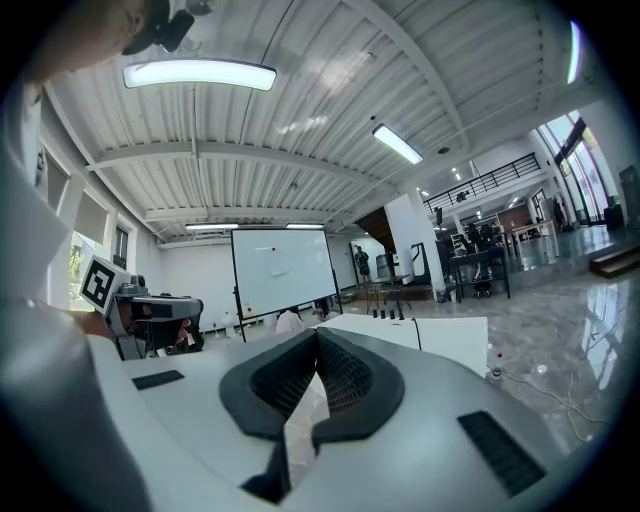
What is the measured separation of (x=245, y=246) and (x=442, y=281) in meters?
3.665

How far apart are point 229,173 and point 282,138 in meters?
1.042

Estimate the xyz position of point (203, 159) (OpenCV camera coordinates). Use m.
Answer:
(-1.585, -1.292, 1.603)

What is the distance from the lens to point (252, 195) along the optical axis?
9.317ft

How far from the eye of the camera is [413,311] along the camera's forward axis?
8.729 feet

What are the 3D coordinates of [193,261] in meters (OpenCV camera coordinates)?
(-3.461, 0.247, 3.518)

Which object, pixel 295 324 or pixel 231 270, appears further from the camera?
pixel 231 270

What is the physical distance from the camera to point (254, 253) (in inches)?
58.32

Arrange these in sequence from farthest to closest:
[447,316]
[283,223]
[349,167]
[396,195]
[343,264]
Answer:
[343,264] > [283,223] > [396,195] > [349,167] > [447,316]

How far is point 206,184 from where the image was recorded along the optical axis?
2.106 m

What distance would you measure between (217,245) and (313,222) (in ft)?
9.714

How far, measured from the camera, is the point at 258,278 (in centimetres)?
144.7

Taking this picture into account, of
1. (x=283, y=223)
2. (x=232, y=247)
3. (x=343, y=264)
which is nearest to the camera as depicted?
(x=232, y=247)

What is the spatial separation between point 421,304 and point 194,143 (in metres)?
4.662

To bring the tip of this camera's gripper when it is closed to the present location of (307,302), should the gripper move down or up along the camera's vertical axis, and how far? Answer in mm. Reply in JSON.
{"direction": "down", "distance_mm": 527}

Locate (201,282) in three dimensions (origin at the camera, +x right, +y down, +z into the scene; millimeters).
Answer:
(-3193, 820, 3520)

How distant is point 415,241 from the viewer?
158.91 inches

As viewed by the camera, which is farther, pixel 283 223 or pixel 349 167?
pixel 283 223

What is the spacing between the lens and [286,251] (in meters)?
1.698

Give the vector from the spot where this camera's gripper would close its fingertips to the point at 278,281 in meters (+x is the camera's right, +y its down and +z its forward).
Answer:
(-0.412, 0.253, 1.456)

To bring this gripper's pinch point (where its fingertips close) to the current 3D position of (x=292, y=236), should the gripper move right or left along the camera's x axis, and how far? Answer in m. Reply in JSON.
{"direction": "left", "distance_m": 0.298}

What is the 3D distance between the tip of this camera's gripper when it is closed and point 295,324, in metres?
2.398

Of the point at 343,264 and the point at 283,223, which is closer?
the point at 283,223

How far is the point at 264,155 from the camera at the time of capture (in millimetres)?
1755

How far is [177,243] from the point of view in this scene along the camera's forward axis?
126.79 inches

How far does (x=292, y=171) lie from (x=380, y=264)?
14.220 feet

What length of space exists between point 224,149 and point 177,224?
111.74 inches
